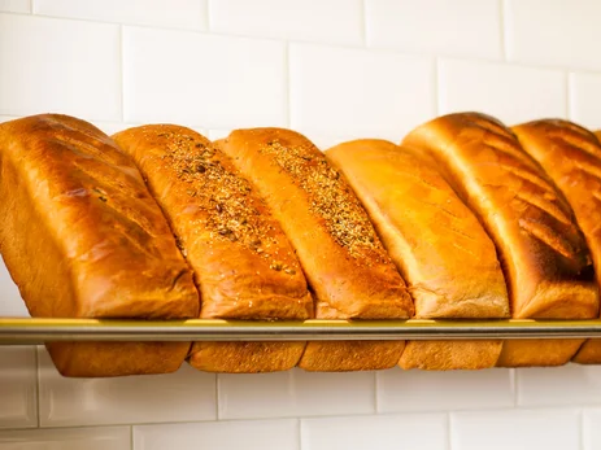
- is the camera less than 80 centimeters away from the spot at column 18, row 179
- No.
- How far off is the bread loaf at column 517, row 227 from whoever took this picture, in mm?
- ~1672 millimeters.
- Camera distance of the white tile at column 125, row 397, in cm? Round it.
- ~168 centimeters.
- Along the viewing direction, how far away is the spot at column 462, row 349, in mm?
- ~1654 millimeters.
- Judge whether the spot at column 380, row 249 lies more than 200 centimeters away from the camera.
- No.
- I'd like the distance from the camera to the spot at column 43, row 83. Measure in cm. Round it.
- ~168 centimeters.
